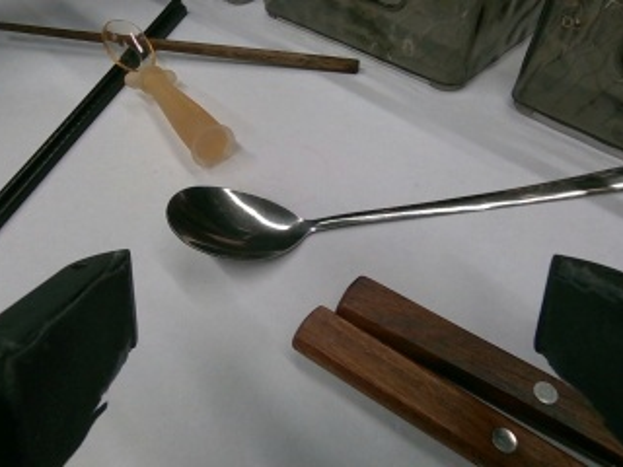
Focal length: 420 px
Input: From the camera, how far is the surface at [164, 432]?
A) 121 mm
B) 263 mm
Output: A
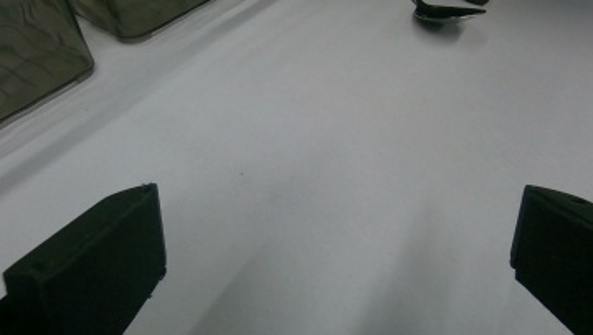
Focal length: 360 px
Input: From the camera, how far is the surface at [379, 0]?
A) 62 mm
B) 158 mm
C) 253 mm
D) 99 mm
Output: C
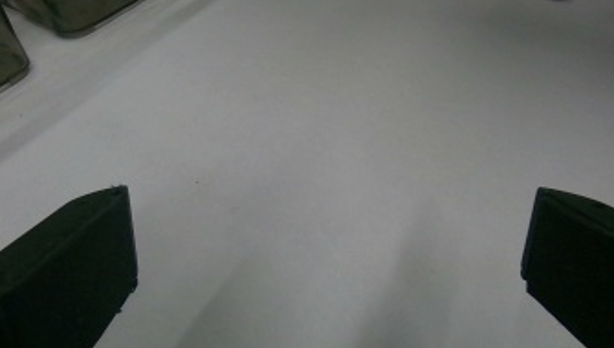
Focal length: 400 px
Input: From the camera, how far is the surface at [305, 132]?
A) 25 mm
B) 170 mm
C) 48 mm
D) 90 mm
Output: B
